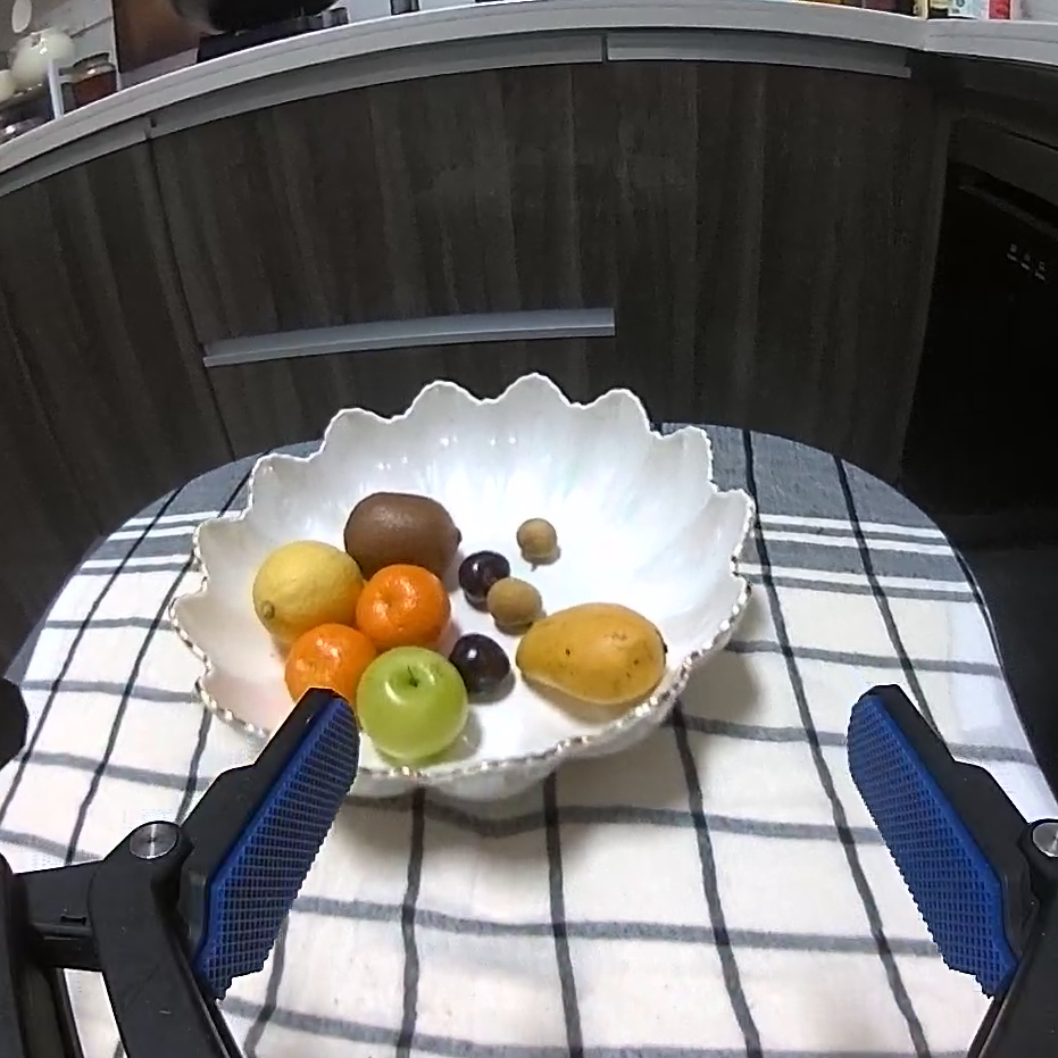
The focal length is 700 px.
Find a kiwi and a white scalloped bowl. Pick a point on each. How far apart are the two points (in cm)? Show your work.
Kiwi: pixel (392, 525), depth: about 35.1 cm
White scalloped bowl: pixel (650, 535), depth: about 38.5 cm
Gap across the image: about 13.5 cm
Depth gap = 38.5 - 35.1 = 3.4 cm
Straight-line distance = sqrt(gap across the image^2 + depth gap^2) = sqrt(13.5^2 + 3.4^2) = 13.9 cm
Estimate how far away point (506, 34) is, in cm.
64.6
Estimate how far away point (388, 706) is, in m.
0.27
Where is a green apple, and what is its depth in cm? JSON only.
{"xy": [410, 694], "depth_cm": 27.2}
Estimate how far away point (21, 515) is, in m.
0.86
